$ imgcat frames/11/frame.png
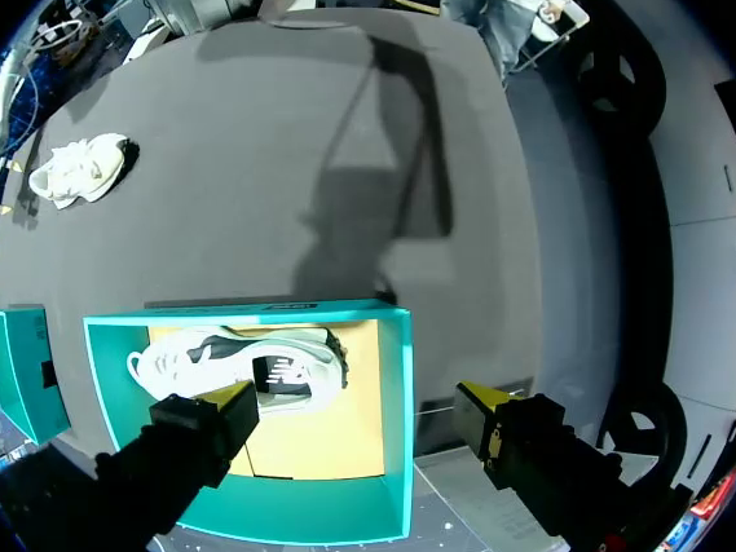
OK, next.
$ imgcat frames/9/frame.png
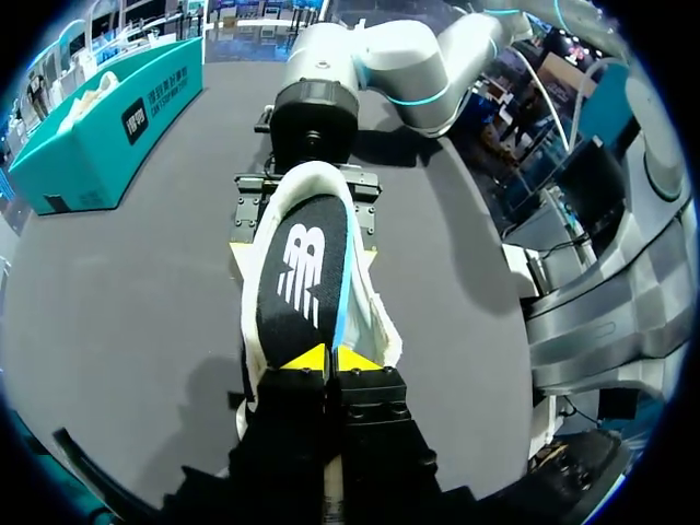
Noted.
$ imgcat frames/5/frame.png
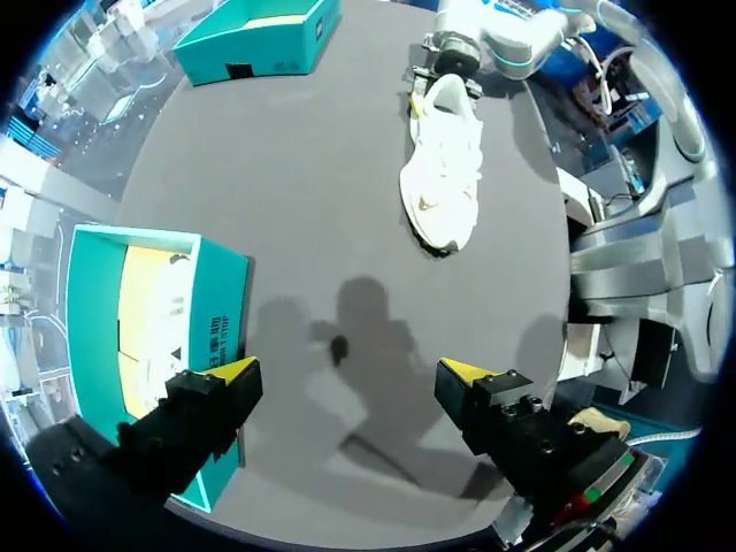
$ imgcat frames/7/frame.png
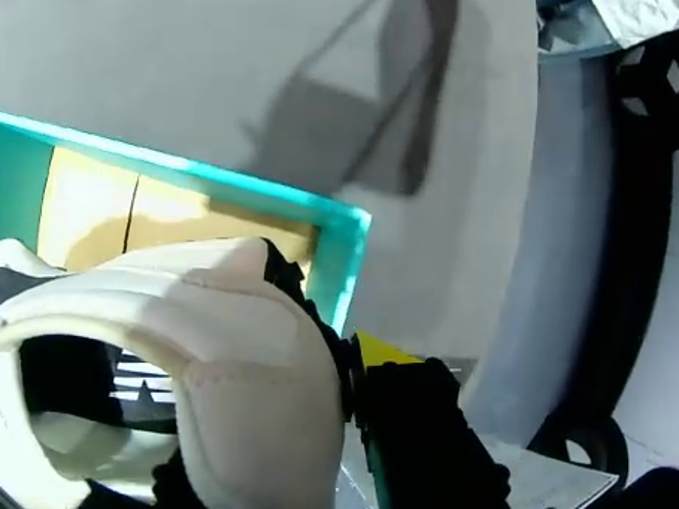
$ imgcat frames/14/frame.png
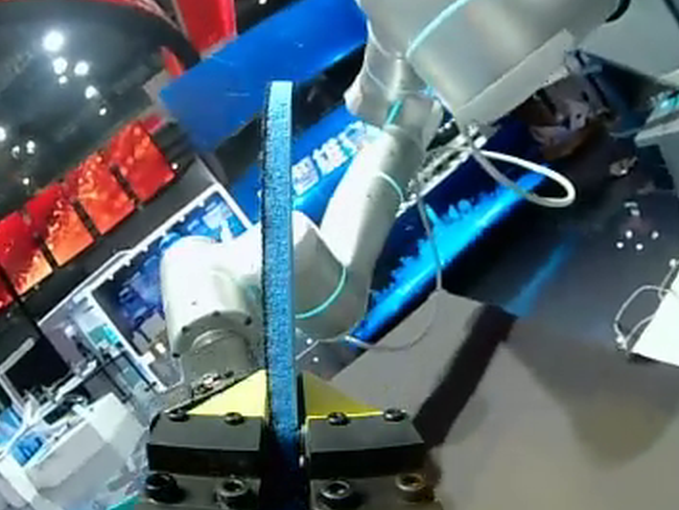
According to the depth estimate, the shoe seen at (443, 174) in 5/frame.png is 11 in from the camera.
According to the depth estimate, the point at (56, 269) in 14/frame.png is 190 in from the camera.
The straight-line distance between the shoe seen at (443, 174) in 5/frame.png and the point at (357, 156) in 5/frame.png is 6 in.
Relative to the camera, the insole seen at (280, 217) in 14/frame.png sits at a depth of 4 in.
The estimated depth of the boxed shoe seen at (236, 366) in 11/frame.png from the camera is 10 in.
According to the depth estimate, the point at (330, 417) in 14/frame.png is 4 in from the camera.
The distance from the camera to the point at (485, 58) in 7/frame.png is 14 in.
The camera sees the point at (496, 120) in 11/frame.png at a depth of 16 in.
